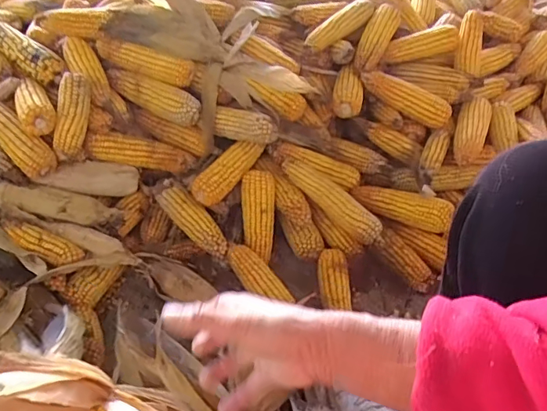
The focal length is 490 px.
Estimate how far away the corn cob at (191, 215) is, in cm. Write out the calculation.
Edge pixels: (161, 189), (227, 253)
Real size ≈ 15.2 cm
Apparent size = √((227 - 161)² + (253 - 189)²) = 92 px
Depth = focal length · real size / apparent size = 490 · 15.2 / 92 = 81.0 cm
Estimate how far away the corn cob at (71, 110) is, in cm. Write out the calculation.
Edge pixels: (76, 73), (66, 160)
Real size ≈ 13.6 cm
Apparent size = √((76 - 66)² + (160 - 73)²) = 88 px
Depth = focal length · real size / apparent size = 490 · 13.6 / 88 = 75.7 cm
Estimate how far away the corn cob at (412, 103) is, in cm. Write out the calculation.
Edge pixels: (361, 75), (449, 120)
Real size ≈ 18.0 cm
Apparent size = √((449 - 361)² + (120 - 75)²) = 99 px
Depth = focal length · real size / apparent size = 490 · 18.0 / 99 = 89.1 cm
